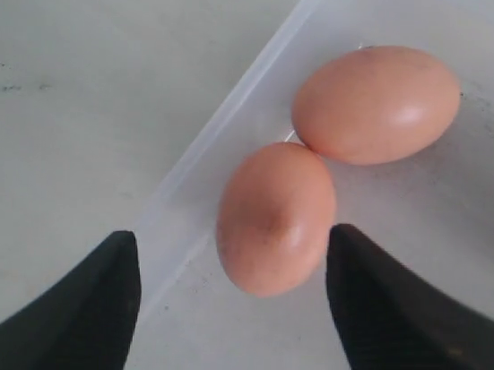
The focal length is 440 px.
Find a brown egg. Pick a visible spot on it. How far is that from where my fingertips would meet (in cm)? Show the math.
Where the fingertips would meet: at (232, 262), depth ≈ 12.0 cm
Brown egg: at (276, 213), depth ≈ 14.5 cm
Ahead = object depth − fingertip depth = 14.5 − 12.0 = 2.5 cm
Right of the fingertips ≈ 1.5 cm
Down from the fingertips ≈ -0.9 cm
Total distance = √(ahead² + right² + down²) = √(2.5² + 1.5² + (-0.9)²) = 3.1 cm
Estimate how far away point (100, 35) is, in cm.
25.1
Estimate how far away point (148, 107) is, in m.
0.230
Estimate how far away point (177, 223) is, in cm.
21.0
